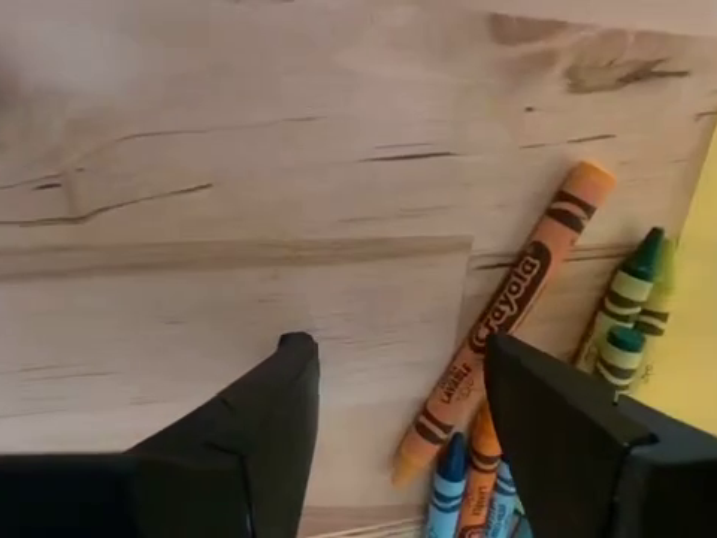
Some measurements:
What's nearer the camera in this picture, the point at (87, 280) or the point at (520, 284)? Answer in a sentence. The point at (87, 280) is in front.
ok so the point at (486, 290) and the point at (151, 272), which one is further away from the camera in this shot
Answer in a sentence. I'd go with the point at (486, 290).
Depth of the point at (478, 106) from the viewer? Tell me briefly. Roughly 97 mm.
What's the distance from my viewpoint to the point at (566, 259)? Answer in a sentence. I'd say 119 mm.
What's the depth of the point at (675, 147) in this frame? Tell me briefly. Depth: 114 mm.
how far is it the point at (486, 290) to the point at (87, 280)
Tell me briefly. Around 86 mm.
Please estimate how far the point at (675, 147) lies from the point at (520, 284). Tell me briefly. Roughly 50 mm.
